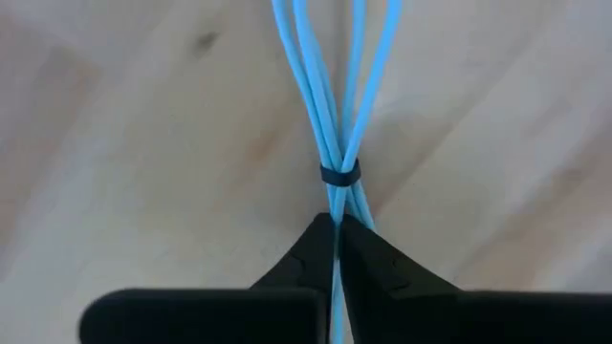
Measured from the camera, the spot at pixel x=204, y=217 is 10.2 cm away.
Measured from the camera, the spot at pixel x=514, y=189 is 11.4 cm away.
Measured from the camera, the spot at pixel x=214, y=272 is 10.7 cm away.
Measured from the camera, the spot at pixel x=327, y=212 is 10.8 cm away.
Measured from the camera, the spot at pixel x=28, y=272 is 9.7 cm away.
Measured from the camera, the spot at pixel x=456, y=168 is 11.0 cm away.
